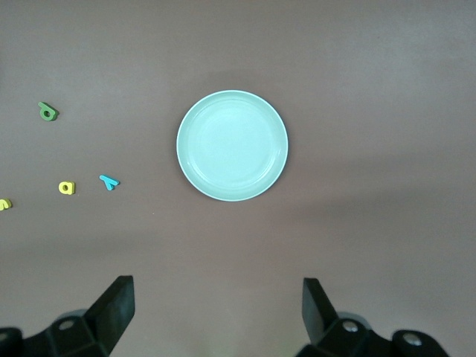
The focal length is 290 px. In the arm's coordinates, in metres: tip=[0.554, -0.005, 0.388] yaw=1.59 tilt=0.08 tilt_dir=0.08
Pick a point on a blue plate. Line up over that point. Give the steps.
Blue plate: at (232, 137)
Spot straight below the gripper: (231, 172)
Error right in the image ≈ 0.003 m
Error up in the image ≈ 0.064 m
Image right, in the arm's axes = (cos(yaw), sin(yaw)) = (cos(1.59), sin(1.59)) = (-0.019, 1.000)
Image up, in the arm's axes = (-sin(yaw), cos(yaw)) = (-1.000, -0.019)
Move = error right × image right + error up × image up = 0.003 × (-0.019, 1.000) + 0.064 × (-1.000, -0.019) = (-0.064, 0.002) m
New position = tip + move = (0.554, -0.005) + (-0.064, 0.002) = (0.490, -0.003) m
Distance to move = √((-0.064)² + 0.002²) = 0.064 m
Lined up already (within 0.02 m)? 0.064 ≥ 0.02, so no
